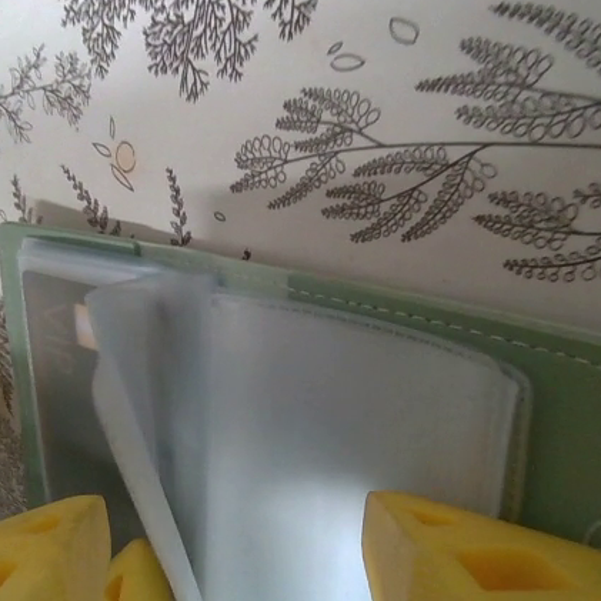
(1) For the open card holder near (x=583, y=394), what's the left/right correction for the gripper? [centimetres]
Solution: 4.7cm to the right
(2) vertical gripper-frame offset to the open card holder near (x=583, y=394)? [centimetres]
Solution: 2.9cm up
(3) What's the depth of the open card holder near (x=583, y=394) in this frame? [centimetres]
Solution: approximately 7.6cm
